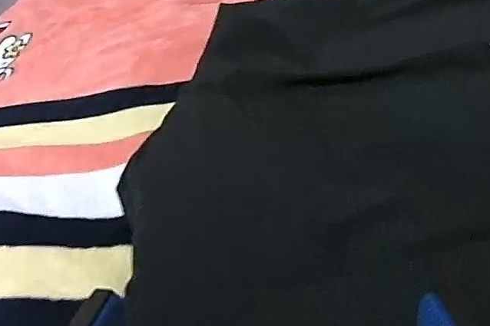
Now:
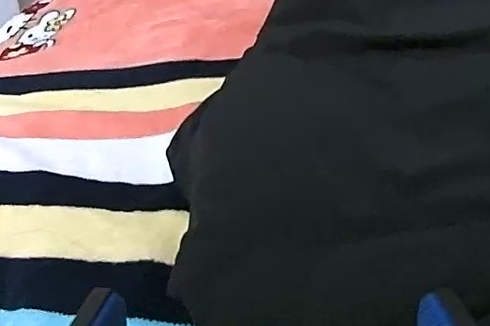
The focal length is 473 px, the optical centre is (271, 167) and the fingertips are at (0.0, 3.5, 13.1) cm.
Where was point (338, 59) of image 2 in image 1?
[269, 97]
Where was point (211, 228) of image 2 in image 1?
[153, 270]
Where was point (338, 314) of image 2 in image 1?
out of view
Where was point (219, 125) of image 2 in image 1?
[156, 168]
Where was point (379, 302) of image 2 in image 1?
out of view
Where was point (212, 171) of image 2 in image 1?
[152, 214]
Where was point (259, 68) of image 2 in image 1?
[193, 108]
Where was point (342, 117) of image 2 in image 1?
[268, 159]
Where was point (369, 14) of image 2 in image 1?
[300, 46]
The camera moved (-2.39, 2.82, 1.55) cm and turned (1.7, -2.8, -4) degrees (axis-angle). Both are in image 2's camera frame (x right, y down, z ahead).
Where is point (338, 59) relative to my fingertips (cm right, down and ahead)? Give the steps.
Same point in image 1: (269, 97)
Lens distortion: small
Without the rotation = (269, 97) rotated by (-1.7, 2.8, 4) degrees = (296, 112)
Disparity in y = 112 - 59 = 53 px
Pixels from centre = 112 - 167 = -55 px
Depth = (focal length · move down - pixels from centre · move ahead) / disparity = (473 · 2.82 - (-55) · 1.55) / 53 = (1333.86 - (-85.25)) / 53 = 1419.11 / 53 = 26.8 cm
Right of the camera ≈ 3.9 cm
Down from the camera ≈ -6.3 cm
Offset = (right, down, depth) - fingertips = (3.9, -6.3, 26.8) - (0.0, 3.5, 13.1) = (3.9, -9.8, 13.7) cm
Is that point where the fingertips would close? no
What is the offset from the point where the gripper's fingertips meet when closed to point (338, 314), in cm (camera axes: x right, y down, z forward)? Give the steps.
Same point in image 1: out of view, so can't triangulate
Depth by eye ≈ 17.7 cm
Right of the camera ≈ 2.6 cm
Down from the camera ≈ 5.7 cm
Offset = (right, down, depth) - fingertips = (2.6, 5.7, 17.7) - (0.0, 3.5, 13.1) = (2.6, 2.2, 4.6) cm
Is that point where the fingertips would close? no
